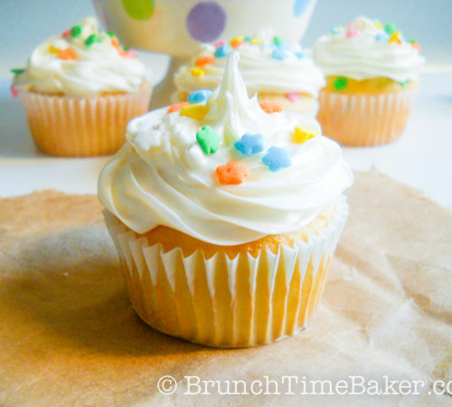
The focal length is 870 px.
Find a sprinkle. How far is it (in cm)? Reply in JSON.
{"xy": [231, 174], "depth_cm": 23.4}
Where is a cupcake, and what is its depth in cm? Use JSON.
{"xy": [226, 215], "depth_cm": 23.4}
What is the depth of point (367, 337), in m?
0.26
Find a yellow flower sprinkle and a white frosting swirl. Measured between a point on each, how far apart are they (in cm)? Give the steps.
Yellow flower sprinkle: at (194, 111), depth ≈ 25.7 cm
White frosting swirl: at (194, 184), depth ≈ 23.5 cm
Gap across the image ≈ 2.2 cm
Depth gap = 25.7 − 23.5 = 2.2 cm
Straight-line distance = √(gap across the image² + depth gap²) = √(2.2² + 2.2²) = 3.1 cm
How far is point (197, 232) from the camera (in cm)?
23.5
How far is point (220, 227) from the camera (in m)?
0.23
